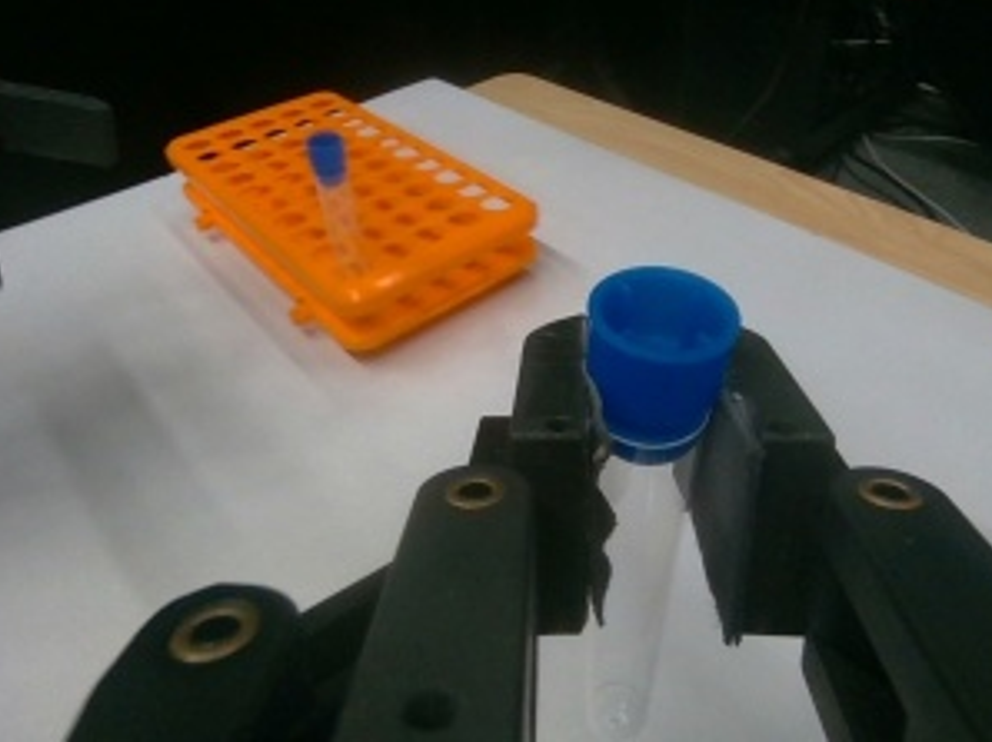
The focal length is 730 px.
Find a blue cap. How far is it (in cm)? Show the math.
Pixel: (664, 317)
Edges: (656, 450), (668, 267)
Size in pixels = sqrt((668 - 656)**2 + (450 - 267)**2) = 183 px
Physical size ~ 2.2 cm
Depth = focal length * physical size / size in pixels = 730 * 2.2 / 183 = 8.8 cm
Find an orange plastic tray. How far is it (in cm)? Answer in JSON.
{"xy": [444, 217], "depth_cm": 38.4}
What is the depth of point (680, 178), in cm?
54.1
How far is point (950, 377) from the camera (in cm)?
34.6
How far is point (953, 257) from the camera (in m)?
0.454
